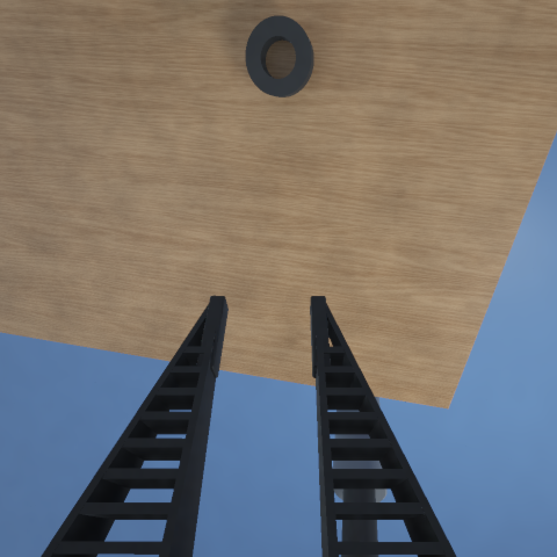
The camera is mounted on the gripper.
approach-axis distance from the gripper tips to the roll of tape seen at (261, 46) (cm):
26.6
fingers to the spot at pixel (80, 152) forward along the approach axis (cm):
28.0
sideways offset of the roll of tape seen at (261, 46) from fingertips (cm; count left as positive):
1.8
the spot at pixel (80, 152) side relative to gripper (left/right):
left
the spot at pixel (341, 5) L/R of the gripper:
right
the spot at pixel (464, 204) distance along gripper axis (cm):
19.7
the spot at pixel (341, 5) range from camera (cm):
28.3
